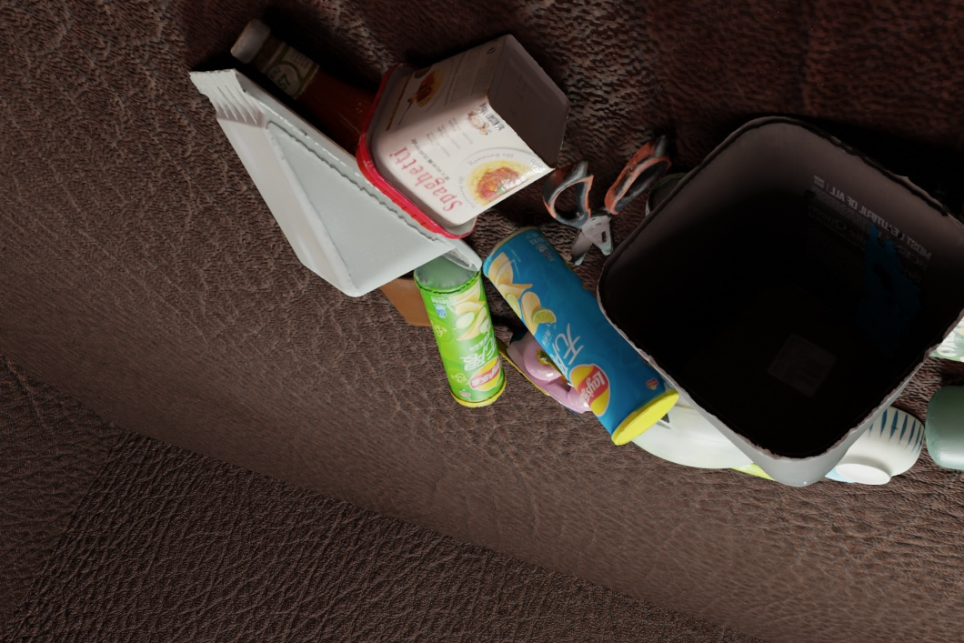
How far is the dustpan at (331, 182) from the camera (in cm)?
75.8
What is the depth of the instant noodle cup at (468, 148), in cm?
62.1
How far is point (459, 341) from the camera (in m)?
0.917
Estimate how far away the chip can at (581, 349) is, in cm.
76.2
